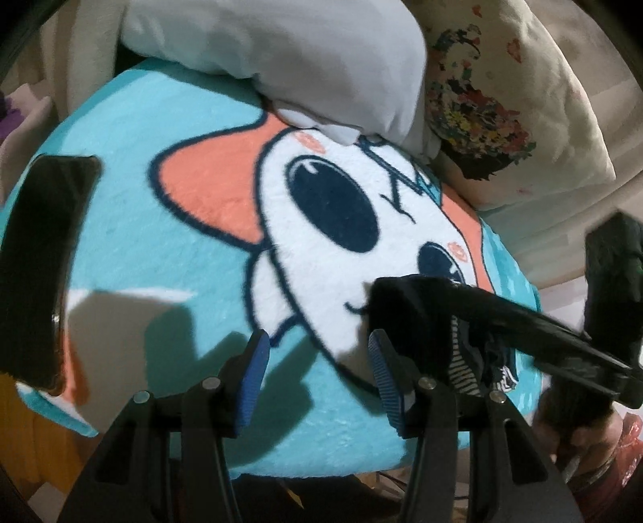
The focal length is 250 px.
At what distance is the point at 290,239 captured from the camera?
17.8cm

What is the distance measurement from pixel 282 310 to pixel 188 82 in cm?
24.5

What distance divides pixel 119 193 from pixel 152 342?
101 mm

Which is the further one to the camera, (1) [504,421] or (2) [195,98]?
(2) [195,98]

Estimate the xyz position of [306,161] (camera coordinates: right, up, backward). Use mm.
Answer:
(-13, 101, -216)

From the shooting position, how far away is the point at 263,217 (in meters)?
0.172

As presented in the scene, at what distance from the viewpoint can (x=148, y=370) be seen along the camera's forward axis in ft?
0.349

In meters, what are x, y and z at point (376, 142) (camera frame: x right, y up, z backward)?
(0.074, 0.166, -0.287)

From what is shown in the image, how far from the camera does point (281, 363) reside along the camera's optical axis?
149 millimetres

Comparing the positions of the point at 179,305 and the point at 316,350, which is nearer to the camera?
the point at 179,305

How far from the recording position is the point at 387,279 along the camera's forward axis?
0.186 metres

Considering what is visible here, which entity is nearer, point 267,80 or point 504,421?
point 504,421

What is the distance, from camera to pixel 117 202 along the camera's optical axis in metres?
0.119

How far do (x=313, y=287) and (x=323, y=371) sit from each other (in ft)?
0.199

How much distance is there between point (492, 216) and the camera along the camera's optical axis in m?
0.434

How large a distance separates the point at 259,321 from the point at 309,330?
0.035 m

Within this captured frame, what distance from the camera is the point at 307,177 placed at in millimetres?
210

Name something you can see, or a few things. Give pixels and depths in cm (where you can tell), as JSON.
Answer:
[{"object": "blanket", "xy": [160, 262], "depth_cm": 12.8}, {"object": "floral pillow", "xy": [502, 93]}, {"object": "white pillow", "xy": [289, 52]}, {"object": "pants", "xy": [418, 309], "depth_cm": 15.8}, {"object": "dark phone", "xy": [40, 257]}]
